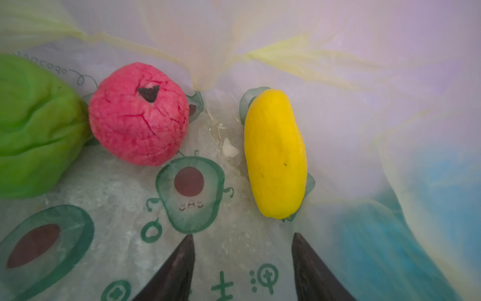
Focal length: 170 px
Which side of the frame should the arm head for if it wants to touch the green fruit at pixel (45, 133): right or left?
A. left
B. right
A
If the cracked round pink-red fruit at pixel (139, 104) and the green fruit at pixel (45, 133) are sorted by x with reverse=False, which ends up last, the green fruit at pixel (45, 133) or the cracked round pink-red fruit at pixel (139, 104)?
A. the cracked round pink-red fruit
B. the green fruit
A
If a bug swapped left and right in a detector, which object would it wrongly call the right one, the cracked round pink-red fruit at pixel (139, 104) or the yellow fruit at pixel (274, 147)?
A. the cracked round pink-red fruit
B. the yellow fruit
A
